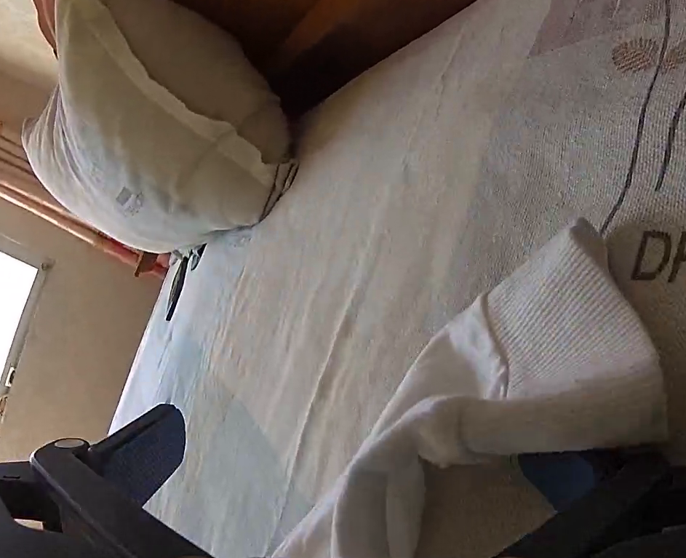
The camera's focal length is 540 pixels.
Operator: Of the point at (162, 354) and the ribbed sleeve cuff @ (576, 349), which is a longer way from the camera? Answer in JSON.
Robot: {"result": "point at (162, 354)"}
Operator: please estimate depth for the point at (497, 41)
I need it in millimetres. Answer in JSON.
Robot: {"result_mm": 260}
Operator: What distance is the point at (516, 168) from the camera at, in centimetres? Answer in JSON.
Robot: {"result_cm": 20.2}
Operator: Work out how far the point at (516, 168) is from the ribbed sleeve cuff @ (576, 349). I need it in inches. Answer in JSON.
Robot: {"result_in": 4.4}
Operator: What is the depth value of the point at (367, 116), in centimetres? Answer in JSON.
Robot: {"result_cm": 40.6}
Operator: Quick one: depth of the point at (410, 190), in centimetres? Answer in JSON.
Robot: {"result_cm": 28.1}
